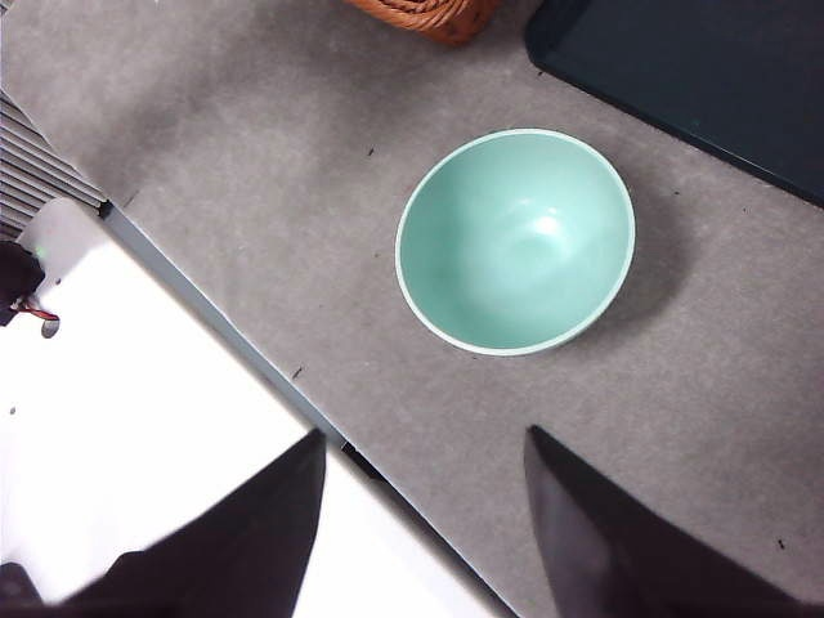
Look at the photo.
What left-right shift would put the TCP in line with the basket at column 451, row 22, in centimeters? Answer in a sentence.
To line the gripper up with the basket at column 451, row 22, it needs to move 1.8 centimeters right.
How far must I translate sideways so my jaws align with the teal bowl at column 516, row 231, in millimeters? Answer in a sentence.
The sideways correction needed to align the end effector with the teal bowl at column 516, row 231 is 55 millimeters right.
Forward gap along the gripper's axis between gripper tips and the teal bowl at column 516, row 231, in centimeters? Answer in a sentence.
The teal bowl at column 516, row 231 lies ahead of the gripper tips, along the gripper axis, by 22.8 centimeters.
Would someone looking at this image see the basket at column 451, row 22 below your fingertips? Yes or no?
No.
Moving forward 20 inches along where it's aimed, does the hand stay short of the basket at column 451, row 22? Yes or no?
No.
